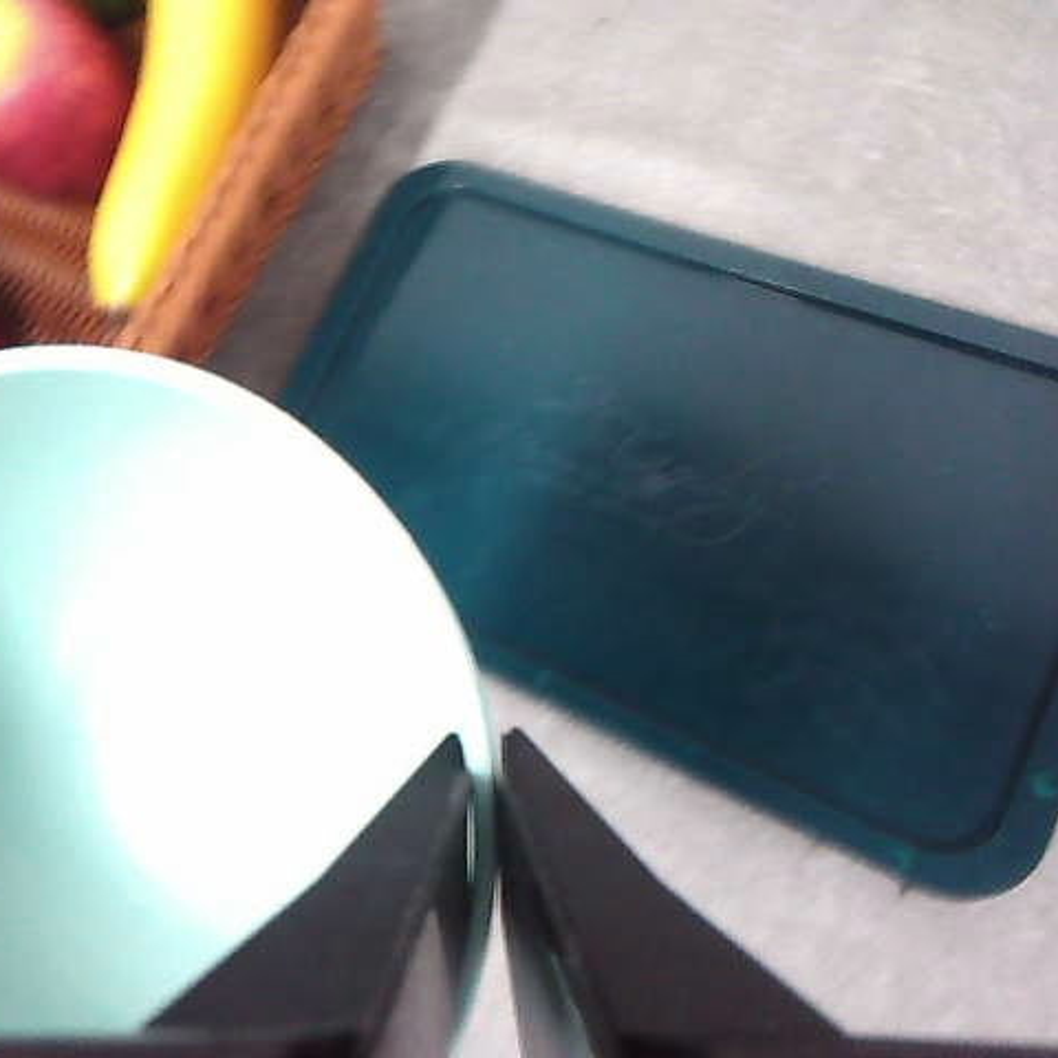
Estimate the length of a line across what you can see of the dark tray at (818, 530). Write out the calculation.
Physical span ≈ 15.5 cm
Edges: (624, 729), (803, 267)
Apparent span = √((803 − 624)² + (729 − 267)²) = 495 px
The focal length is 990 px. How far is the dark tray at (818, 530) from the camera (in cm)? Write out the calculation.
Depth = focal length × physical span ÷ apparent span = 990 × 15.5 ÷ 495 = 31.0 cm
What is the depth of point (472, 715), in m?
0.115
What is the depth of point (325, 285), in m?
0.360
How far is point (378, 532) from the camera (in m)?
0.122
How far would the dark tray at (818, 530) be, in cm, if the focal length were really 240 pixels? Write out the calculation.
Depth = focal length × physical span ÷ apparent span = 240 × 15.5 ÷ 495 = 7.5 cm
